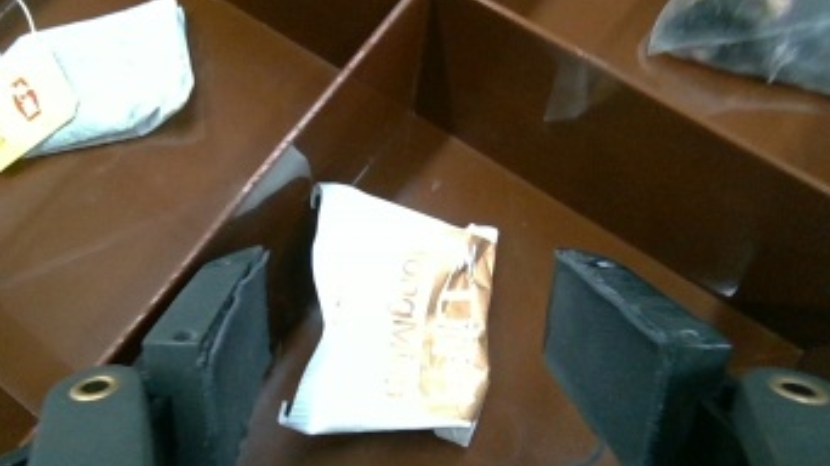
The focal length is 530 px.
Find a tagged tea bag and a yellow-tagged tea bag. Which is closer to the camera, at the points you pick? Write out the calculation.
Tagged tea bag: at (399, 365), depth ≈ 11.5 cm
Yellow-tagged tea bag: at (20, 105), depth ≈ 14.3 cm
Compare the depths: 11.5 < 14.3
Closer: tagged tea bag
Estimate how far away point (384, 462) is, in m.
0.122
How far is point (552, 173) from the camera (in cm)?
13.2
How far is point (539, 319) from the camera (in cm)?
13.1
